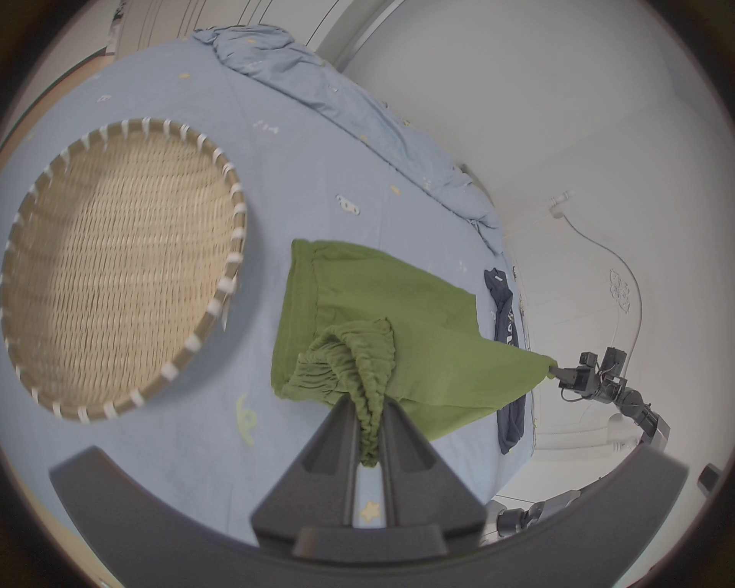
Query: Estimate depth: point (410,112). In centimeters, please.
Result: Around 108.5 centimeters
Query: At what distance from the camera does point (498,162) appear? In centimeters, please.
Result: Around 126.1 centimeters
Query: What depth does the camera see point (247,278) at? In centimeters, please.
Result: Around 20.5 centimeters
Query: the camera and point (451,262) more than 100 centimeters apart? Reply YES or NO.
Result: NO
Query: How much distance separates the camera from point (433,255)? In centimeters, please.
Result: Around 47.3 centimeters
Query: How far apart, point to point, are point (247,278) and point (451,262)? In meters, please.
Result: Around 0.493 meters
